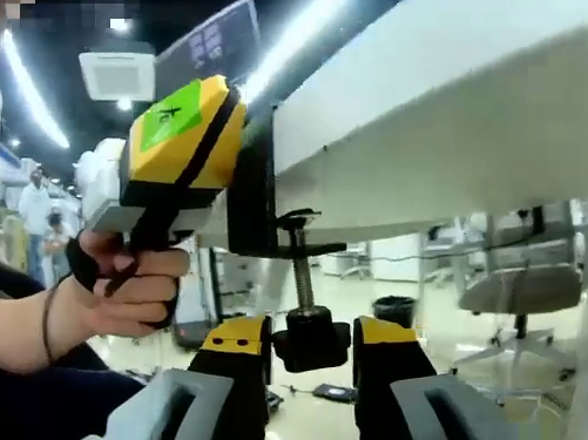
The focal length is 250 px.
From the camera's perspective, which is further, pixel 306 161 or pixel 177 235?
pixel 177 235

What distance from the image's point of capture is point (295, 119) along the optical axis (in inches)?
2.82

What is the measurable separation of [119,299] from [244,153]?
0.433ft

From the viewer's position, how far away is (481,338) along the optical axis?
100.7 cm

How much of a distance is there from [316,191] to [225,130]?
43mm

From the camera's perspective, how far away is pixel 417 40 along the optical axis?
0.110 feet

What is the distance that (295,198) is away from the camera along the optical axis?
10.5cm

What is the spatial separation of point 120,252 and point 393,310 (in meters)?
1.38

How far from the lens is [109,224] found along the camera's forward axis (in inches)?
4.17

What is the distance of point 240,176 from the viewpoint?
104 mm

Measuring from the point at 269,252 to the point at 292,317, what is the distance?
3.5 cm

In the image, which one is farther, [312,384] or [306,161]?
[312,384]

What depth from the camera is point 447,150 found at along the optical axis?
5.8 centimetres

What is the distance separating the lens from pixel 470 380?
69.4 centimetres

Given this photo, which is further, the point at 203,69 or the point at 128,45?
the point at 128,45

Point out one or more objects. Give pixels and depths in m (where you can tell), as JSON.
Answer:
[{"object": "chair", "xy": [520, 285]}, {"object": "white desk", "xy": [491, 92], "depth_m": 0.030}, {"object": "black screw knob", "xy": [309, 344], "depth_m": 0.097}, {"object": "black clamp fixture", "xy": [247, 215], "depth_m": 0.097}, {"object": "bin", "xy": [394, 312], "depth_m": 1.236}]

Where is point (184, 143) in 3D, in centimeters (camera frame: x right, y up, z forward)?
(-4.1, 2.8, 8.4)

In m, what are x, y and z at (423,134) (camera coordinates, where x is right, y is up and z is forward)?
(0.030, 0.020, 0.050)
